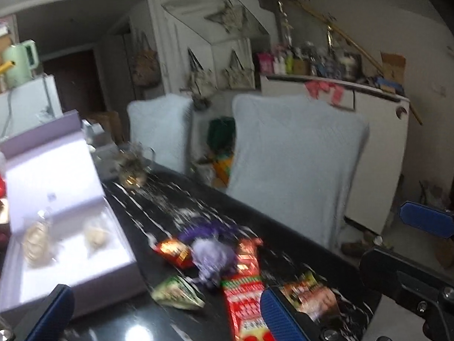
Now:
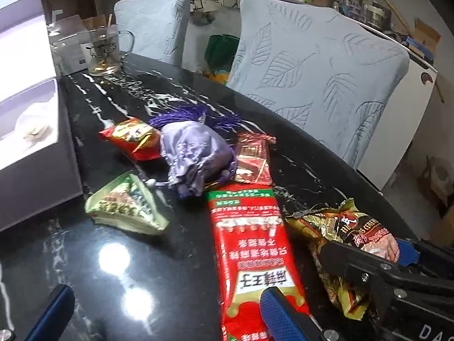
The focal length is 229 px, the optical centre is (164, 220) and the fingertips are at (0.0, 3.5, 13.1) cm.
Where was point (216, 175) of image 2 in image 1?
[226, 272]
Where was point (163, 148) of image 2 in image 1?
[194, 259]
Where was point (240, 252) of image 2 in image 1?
[242, 312]
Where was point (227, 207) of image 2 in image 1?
[232, 289]
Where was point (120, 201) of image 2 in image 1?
[175, 293]
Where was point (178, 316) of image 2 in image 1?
out of view
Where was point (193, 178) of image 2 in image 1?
[214, 278]
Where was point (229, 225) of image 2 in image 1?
[234, 299]
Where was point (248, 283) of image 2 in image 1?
[247, 326]
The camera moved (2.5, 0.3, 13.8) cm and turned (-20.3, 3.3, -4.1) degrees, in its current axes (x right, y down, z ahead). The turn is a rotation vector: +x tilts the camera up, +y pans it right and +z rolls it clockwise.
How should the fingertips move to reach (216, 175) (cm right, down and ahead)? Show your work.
Same point in image 1: (226, 272)
Lens distortion: too large to triangulate
Estimated depth ≈ 17.8 cm
Right of the camera ≈ 4.1 cm
Down from the camera ≈ -3.7 cm
Offset = (right, down, depth) - fingertips = (4.1, -3.7, 17.8) - (0.0, 3.5, 13.1) = (4.1, -7.2, 4.7) cm
Between the fingers? no
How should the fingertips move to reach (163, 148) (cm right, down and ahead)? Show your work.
Same point in image 1: (194, 259)
Lens distortion: too large to triangulate
Estimated depth ≈ 17.9 cm
Right of the camera ≈ -0.1 cm
Down from the camera ≈ -5.8 cm
Offset = (right, down, depth) - fingertips = (-0.1, -5.8, 17.9) - (0.0, 3.5, 13.1) = (-0.1, -9.3, 4.8) cm
Between the fingers? no
